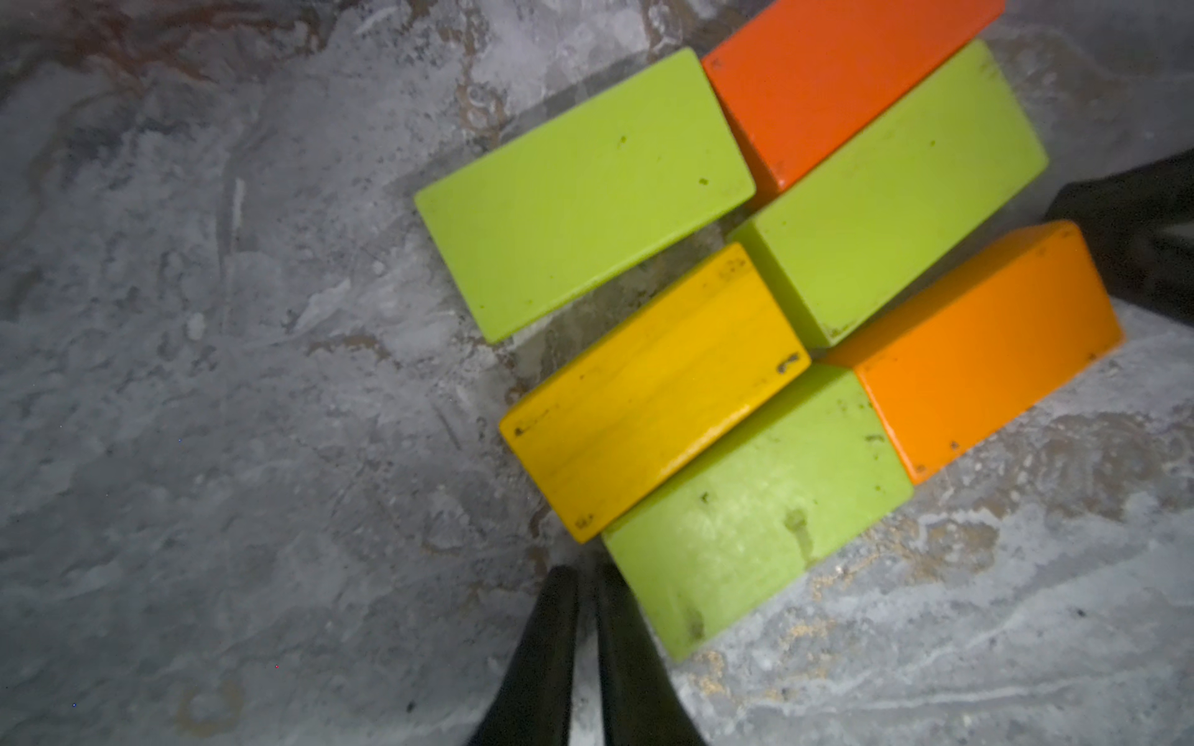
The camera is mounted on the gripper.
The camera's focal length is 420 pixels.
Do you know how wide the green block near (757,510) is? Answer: 3 cm
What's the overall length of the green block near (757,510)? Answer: 6 cm
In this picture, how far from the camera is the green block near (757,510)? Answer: 8 cm
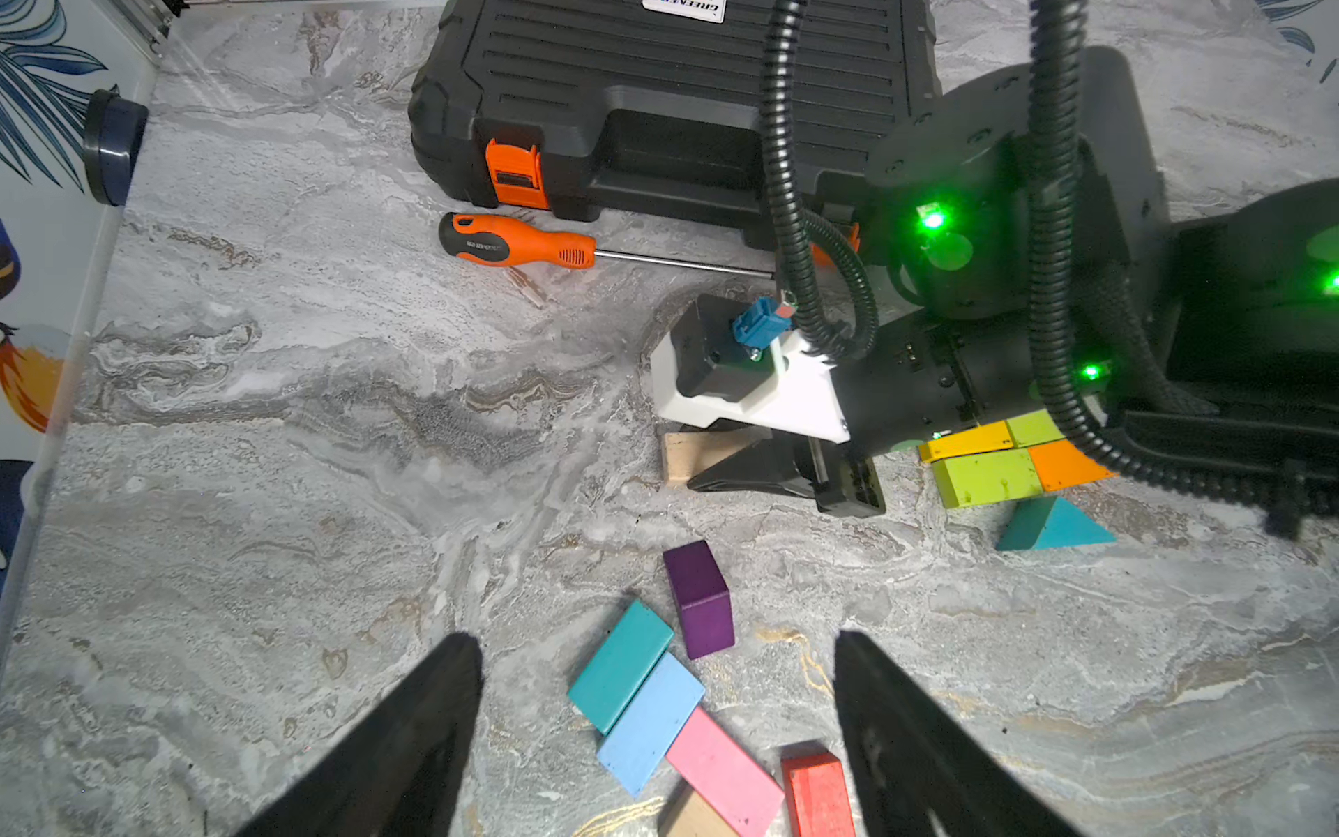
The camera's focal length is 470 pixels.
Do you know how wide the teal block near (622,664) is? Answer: 3 cm
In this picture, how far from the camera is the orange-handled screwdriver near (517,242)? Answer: 33 cm
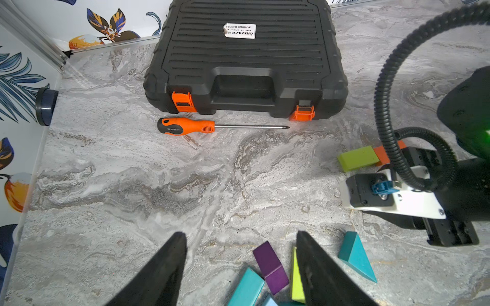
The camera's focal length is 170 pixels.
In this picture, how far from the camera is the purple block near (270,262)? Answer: 24 cm
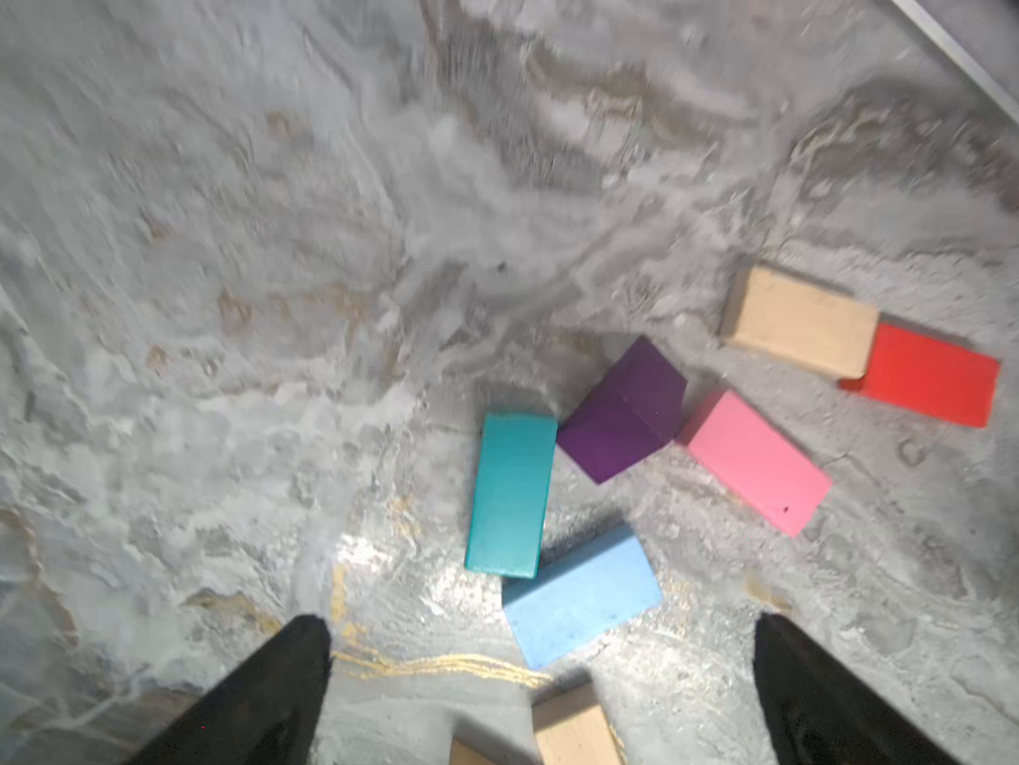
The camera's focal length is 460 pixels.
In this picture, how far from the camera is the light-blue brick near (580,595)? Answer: 18 cm
